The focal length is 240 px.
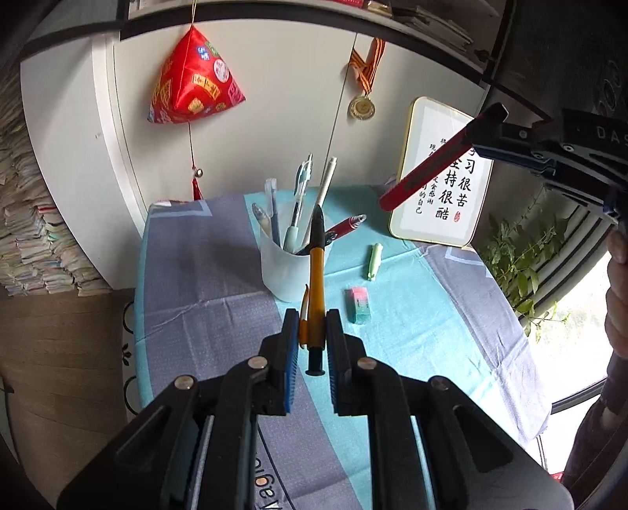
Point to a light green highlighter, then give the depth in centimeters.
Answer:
(375,261), 33.6 centimeters

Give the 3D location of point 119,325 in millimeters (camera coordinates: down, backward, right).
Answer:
(260, -653, -732)

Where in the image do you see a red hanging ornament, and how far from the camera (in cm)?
(192, 82), 25.9 cm

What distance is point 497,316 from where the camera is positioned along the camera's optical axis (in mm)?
325

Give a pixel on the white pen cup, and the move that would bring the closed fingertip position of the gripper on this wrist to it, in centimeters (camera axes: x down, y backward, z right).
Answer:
(285, 275), offset (-1.5, -11.6, -3.1)

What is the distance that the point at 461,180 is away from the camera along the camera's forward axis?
0.350 m

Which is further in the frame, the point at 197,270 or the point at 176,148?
the point at 176,148

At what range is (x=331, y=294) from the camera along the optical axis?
30.4cm

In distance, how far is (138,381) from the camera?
0.184m

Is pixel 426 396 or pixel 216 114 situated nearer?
pixel 426 396

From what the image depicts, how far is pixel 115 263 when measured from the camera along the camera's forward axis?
0.568m

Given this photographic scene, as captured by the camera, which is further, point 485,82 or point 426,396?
point 485,82

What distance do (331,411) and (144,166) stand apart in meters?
0.628

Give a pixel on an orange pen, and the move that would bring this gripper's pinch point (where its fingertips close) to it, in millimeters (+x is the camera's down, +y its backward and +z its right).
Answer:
(316,290), offset (-15, -6, 1)

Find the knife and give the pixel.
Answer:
(428, 169)

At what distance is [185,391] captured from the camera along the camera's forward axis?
0.198 feet

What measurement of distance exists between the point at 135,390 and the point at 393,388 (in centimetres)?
87.7

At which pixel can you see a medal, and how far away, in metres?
(363, 106), 0.507 metres

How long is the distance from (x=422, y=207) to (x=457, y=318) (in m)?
0.189

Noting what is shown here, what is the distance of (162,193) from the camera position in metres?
0.534

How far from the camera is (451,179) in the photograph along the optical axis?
13.72 inches

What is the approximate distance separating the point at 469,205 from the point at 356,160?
38.4 cm

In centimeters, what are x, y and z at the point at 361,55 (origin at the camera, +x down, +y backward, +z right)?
(-46.3, -40.6, 10.7)
